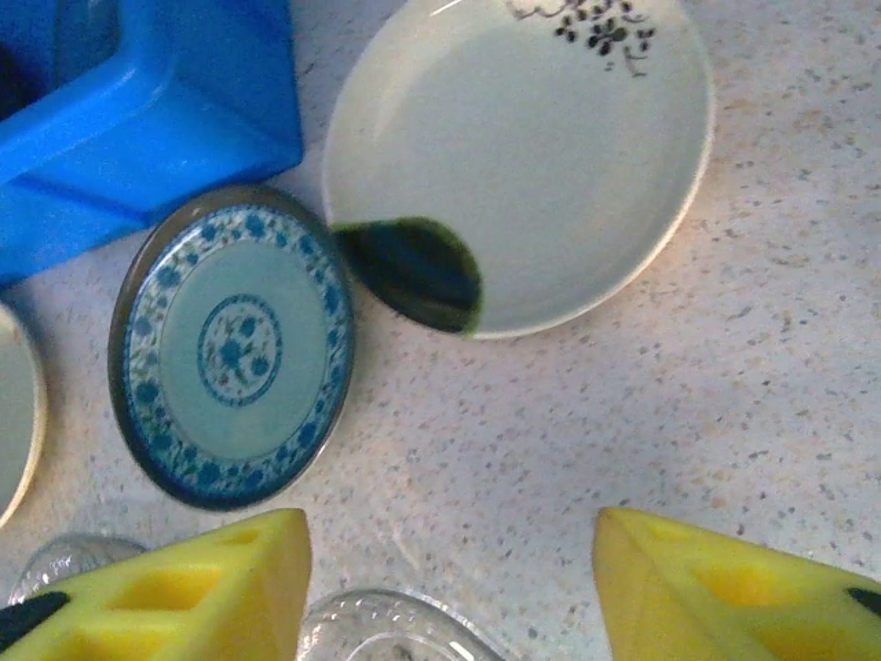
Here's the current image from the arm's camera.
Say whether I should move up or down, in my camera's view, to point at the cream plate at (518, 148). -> Up.
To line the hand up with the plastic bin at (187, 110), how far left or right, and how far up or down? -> Left by 96 millimeters; up by 60 millimeters.
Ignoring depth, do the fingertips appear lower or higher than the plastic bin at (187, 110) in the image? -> Lower.
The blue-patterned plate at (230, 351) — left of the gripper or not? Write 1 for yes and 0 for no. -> 1
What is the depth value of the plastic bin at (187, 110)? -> About 197 millimeters.
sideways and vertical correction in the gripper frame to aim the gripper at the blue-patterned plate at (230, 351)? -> Left by 105 millimeters; down by 51 millimeters.
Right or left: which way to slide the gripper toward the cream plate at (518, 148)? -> Right.
